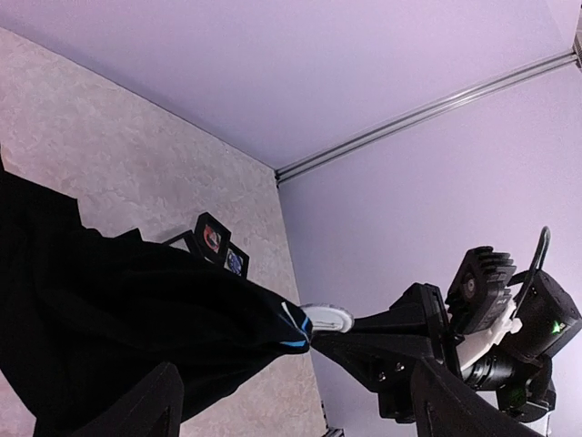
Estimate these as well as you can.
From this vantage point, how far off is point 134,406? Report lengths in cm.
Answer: 6.6 cm
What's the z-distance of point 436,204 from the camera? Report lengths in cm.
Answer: 71.0 cm
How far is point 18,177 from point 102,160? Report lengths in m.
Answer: 0.139 m
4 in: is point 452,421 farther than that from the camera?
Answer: no
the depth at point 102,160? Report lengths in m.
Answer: 0.409 m
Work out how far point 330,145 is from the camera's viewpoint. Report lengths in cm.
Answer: 85.3 cm
